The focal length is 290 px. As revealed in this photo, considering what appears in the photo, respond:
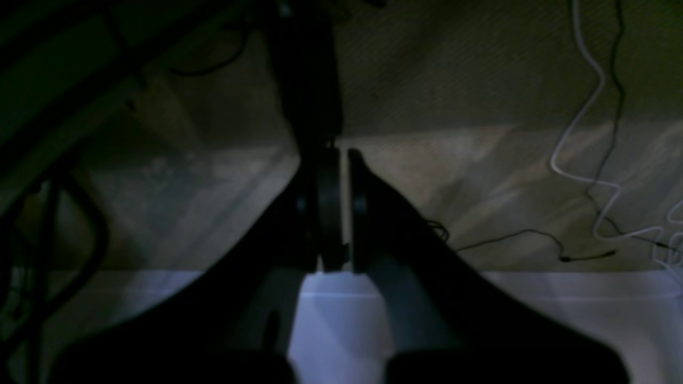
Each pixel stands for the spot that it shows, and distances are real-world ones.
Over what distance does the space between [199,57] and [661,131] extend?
0.940 m

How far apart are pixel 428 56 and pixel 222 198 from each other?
61.1cm

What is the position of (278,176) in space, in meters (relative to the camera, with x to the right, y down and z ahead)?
(-0.160, -0.041, 0.730)

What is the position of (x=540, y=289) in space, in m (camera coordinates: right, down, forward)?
(0.676, 0.333, 0.994)

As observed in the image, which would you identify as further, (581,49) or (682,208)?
(682,208)

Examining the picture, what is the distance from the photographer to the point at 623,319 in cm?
93.1

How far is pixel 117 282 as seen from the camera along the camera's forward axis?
1089 mm

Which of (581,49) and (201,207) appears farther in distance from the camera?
(201,207)

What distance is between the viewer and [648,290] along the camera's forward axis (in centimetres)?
96.5

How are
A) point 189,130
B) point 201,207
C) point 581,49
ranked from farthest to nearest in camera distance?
1. point 201,207
2. point 189,130
3. point 581,49

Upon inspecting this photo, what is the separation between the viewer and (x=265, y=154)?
26.97 inches

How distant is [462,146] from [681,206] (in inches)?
25.78

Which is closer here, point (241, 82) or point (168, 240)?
point (241, 82)

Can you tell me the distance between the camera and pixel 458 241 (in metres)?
0.916

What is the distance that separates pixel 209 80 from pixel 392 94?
1.170ft

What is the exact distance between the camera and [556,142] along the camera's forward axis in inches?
25.02

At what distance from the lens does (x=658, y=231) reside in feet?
2.739

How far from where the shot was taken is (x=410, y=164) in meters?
0.707

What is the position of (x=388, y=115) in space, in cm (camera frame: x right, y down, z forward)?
(9.6, -16.1, 61.3)

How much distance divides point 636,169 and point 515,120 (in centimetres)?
35.5

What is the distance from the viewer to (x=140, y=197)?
81.3cm

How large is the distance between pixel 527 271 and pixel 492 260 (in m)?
0.145

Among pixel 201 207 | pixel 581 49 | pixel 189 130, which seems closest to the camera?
pixel 581 49
